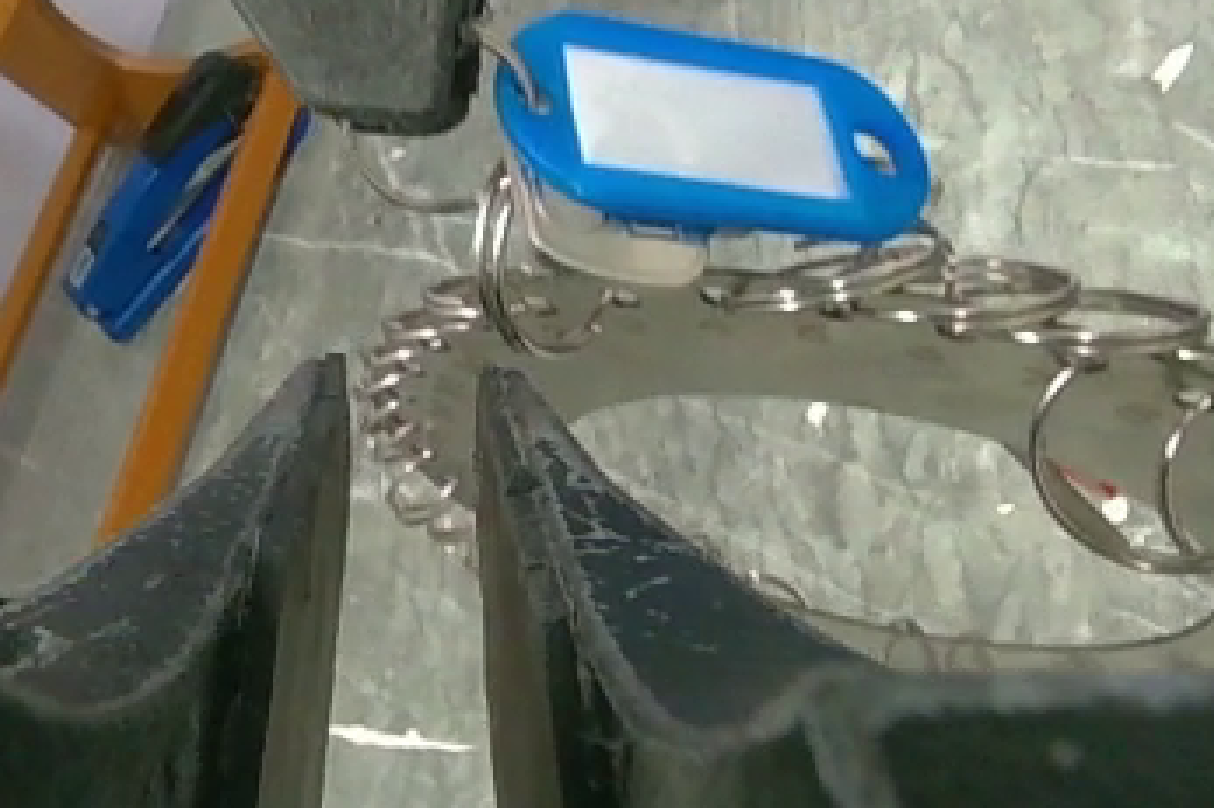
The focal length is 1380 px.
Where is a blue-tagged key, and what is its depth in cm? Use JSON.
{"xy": [694, 134], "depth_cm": 13.2}
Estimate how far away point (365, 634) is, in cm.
50.7
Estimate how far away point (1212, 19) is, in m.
0.42
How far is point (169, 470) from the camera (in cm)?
11.0
